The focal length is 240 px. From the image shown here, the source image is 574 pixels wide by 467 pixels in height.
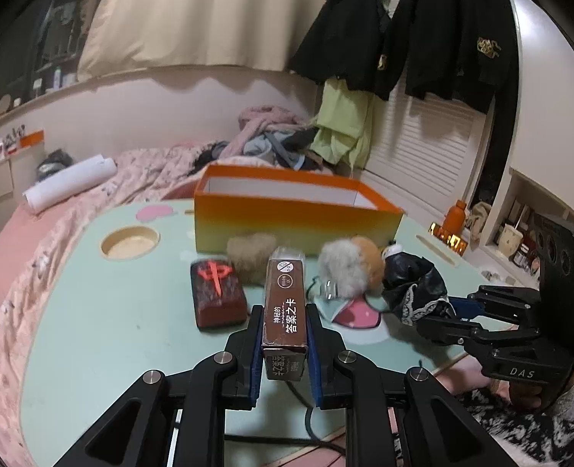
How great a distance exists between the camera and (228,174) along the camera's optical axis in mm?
356

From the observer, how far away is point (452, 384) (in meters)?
0.133

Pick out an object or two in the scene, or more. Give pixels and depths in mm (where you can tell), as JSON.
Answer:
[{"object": "orange box", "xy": [296, 221], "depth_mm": 255}, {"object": "orange bottle", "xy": [455, 217]}, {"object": "brown card box", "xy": [286, 301], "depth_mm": 105}, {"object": "pink floral quilt", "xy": [55, 228]}, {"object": "rolled white paper", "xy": [70, 182]}]

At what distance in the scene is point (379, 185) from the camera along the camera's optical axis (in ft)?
3.333

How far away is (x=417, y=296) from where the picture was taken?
0.546 feet

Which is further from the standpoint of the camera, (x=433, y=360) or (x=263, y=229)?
(x=263, y=229)

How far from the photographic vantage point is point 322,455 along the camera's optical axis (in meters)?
0.092

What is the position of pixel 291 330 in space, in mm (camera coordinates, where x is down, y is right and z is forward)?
(40, 2, 92)

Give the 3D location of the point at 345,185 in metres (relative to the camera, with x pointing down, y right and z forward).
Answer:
(-0.084, 0.101, 0.392)

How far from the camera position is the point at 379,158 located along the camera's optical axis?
991 mm

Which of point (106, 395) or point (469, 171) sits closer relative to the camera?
point (106, 395)

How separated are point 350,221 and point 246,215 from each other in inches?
4.71

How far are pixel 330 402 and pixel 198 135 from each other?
1345mm

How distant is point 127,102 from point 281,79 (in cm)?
86.6

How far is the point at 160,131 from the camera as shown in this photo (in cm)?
104.2

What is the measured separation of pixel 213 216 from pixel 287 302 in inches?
6.25

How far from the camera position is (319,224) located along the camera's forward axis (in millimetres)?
262

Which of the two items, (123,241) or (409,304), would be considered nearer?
(409,304)
